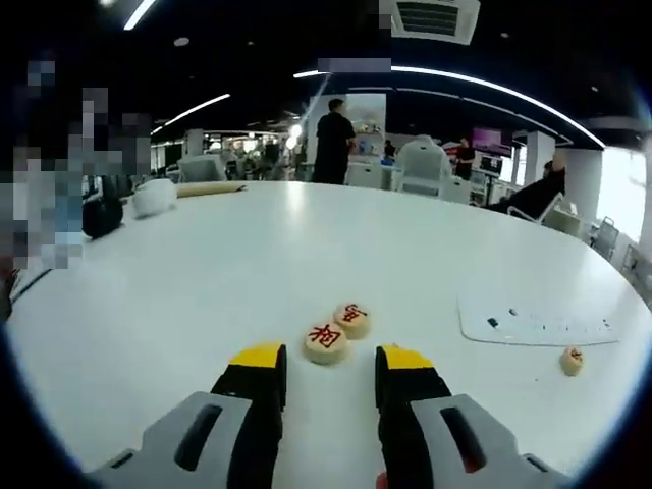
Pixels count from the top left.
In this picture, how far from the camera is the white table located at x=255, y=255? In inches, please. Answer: 9.7in
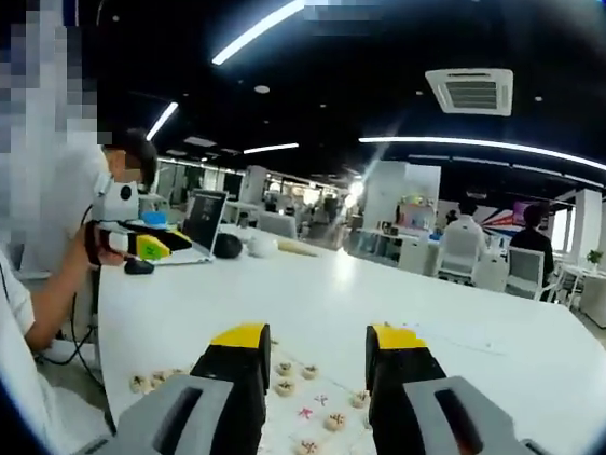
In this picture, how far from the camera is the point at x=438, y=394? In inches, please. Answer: 1.8in
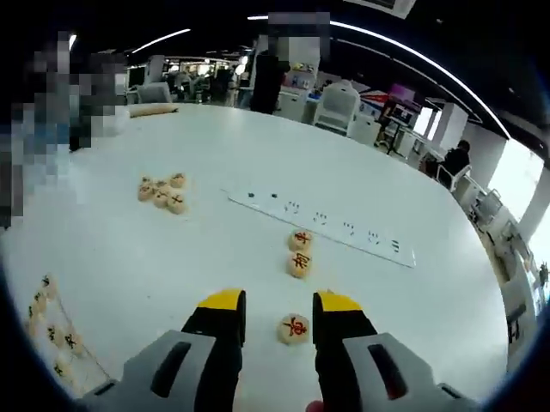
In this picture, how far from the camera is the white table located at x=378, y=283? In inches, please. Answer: 7.0in
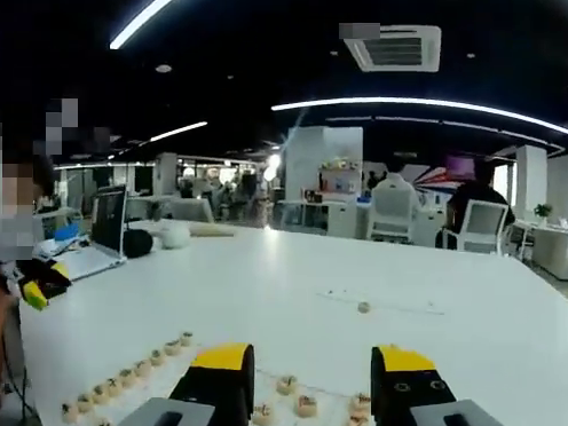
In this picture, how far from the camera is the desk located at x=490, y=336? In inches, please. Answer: 10.8in
